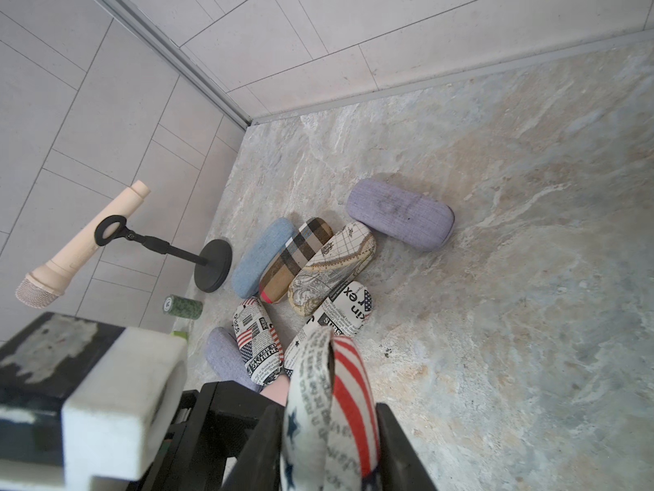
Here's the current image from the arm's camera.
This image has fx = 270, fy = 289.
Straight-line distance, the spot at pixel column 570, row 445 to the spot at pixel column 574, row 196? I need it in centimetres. 22.8 centimetres
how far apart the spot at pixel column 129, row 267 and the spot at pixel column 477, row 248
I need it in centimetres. 72.3 centimetres
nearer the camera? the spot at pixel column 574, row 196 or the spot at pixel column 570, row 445 the spot at pixel column 570, row 445
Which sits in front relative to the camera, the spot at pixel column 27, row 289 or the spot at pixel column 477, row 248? the spot at pixel column 477, row 248
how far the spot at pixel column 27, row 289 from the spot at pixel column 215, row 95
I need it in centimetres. 53.7 centimetres
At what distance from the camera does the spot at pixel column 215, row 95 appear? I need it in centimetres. 70.9 centimetres
